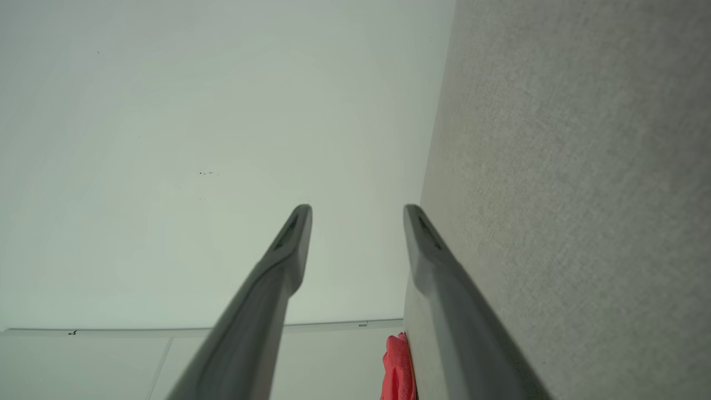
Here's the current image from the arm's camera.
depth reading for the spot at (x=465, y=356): 6.1 cm
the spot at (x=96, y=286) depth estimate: 92.9 cm
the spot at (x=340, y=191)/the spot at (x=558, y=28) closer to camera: The spot at (x=558, y=28)
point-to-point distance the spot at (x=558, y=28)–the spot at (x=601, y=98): 5.5 cm
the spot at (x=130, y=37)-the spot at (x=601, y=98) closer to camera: The spot at (x=601, y=98)
